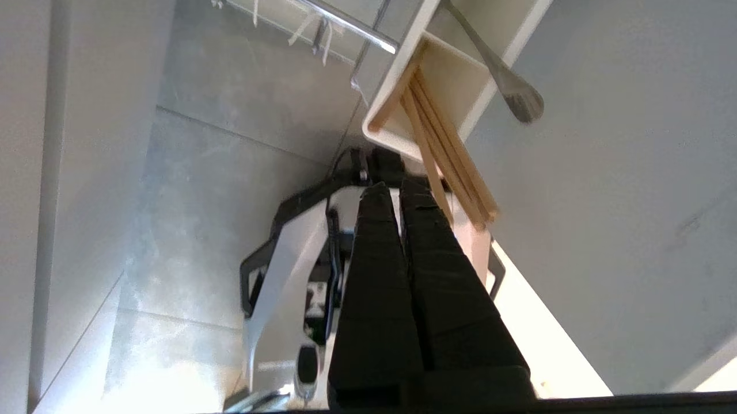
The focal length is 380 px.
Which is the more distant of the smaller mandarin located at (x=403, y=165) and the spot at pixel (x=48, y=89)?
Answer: This image doesn't seem to have a smaller mandarin in it.
Can you see whether the spot at pixel (x=649, y=98) or the spot at pixel (x=273, y=363) is farther from the camera?
Answer: the spot at pixel (x=273, y=363)
In terms of depth, which comes first from the camera: the spot at pixel (x=611, y=330) or the chopsticks located at (x=449, y=166)?
Answer: the spot at pixel (x=611, y=330)
What's the z-distance of the spot at pixel (x=610, y=17) from the camera?
Answer: 21 cm
